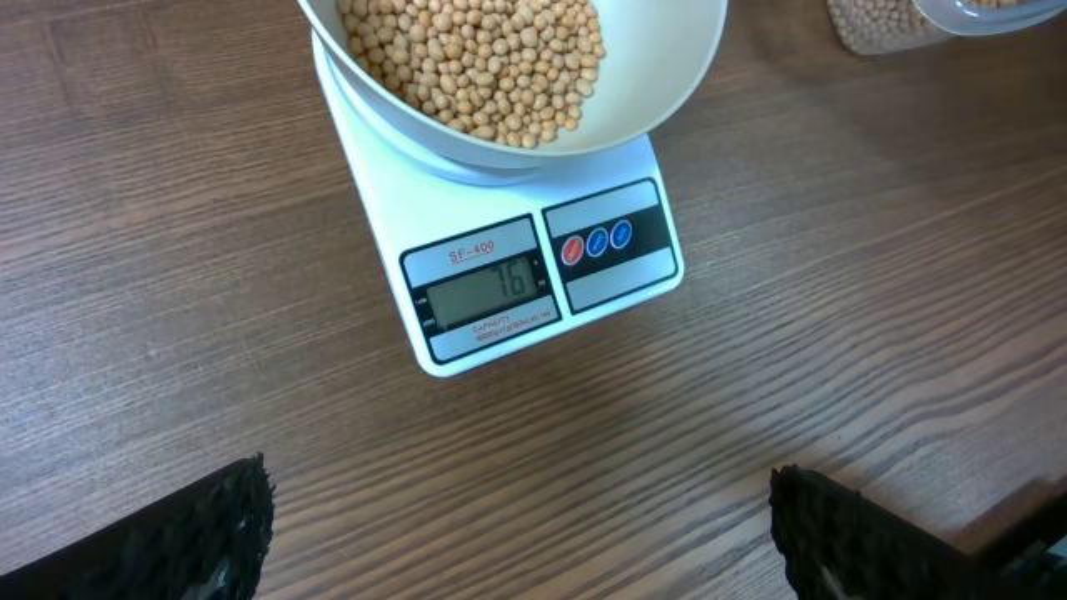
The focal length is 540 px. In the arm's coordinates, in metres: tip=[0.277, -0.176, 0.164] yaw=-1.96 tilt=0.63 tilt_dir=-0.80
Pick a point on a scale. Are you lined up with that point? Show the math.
Scale: pixel (527, 250)
Where the gripper would land, going straight down: (432, 408)
Offset right in the image ~ 0.042 m
Offset up in the image ~ 0.077 m
Image right, in the arm's axes = (cos(yaw), sin(yaw)) = (cos(-1.96), sin(-1.96)) = (-0.379, -0.925)
Image up, in the arm's axes = (-sin(yaw), cos(yaw)) = (0.925, -0.379)
Move = offset right * image right + offset up * image up = 0.042 * (-0.379, -0.925) + 0.077 * (0.925, -0.379) = (0.055, -0.068) m
Goal = tip + move = (0.277, -0.176) + (0.055, -0.068) = (0.332, -0.244) m
Distance to move = sqrt(0.055**2 + (-0.068)**2) = 0.087 m
Lined up (within 0.02 m)? 0.087 >= 0.02, so no
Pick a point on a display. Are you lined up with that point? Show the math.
Display: pixel (487, 290)
Where the gripper would land, going straight down: (432, 408)
Offset right in the image ~ 0.023 m
Offset up in the image ~ 0.056 m
Image right, in the arm's axes = (cos(yaw), sin(yaw)) = (cos(-1.96), sin(-1.96)) = (-0.379, -0.925)
Image up, in the arm's axes = (-sin(yaw), cos(yaw)) = (0.925, -0.379)
Move = offset right * image right + offset up * image up = 0.023 * (-0.379, -0.925) + 0.056 * (0.925, -0.379) = (0.043, -0.042) m
Goal = tip + move = (0.277, -0.176) + (0.043, -0.042) = (0.320, -0.218) m
Distance to move = sqrt(0.043**2 + (-0.042)**2) = 0.060 m
Lined up (within 0.02 m)? 0.060 >= 0.02, so no
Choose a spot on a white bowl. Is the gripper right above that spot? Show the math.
White bowl: pixel (661, 32)
Where the gripper would land, going straight down: (432, 408)
Offset right in the image ~ 0.085 m
Offset up in the image ~ 0.166 m
Image right, in the arm's axes = (cos(yaw), sin(yaw)) = (cos(-1.96), sin(-1.96)) = (-0.379, -0.925)
Image up, in the arm's axes = (-sin(yaw), cos(yaw)) = (0.925, -0.379)
Move = offset right * image right + offset up * image up = 0.085 * (-0.379, -0.925) + 0.166 * (0.925, -0.379) = (0.121, -0.142) m
Goal = tip + move = (0.277, -0.176) + (0.121, -0.142) = (0.398, -0.318) m
Distance to move = sqrt(0.121**2 + (-0.142)**2) = 0.187 m
Lined up (within 0.02 m)? 0.187 >= 0.02, so no
